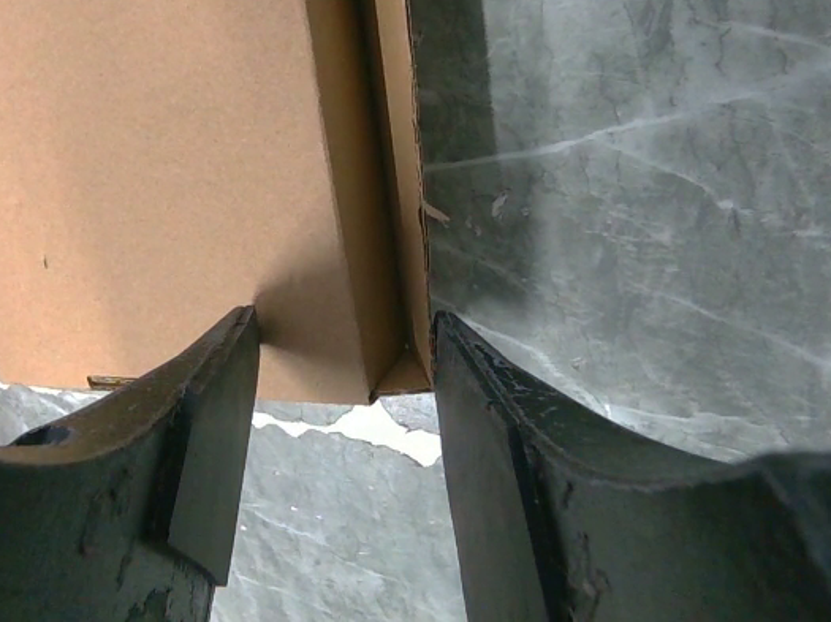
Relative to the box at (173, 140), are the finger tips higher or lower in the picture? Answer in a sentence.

In the picture, the finger tips appear lower than the box at (173, 140).

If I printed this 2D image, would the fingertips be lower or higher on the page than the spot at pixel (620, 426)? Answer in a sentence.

In the 2D image, the fingertips appear higher than the spot at pixel (620, 426).

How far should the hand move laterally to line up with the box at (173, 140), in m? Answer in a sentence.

Centering the tool tip on the box at (173, 140) calls for a sideways translation of 0.04 meters to the left.

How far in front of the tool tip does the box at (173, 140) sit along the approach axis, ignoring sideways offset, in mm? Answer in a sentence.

For the fingertips to be even with the box at (173, 140), the arm must advance 31 millimeters.

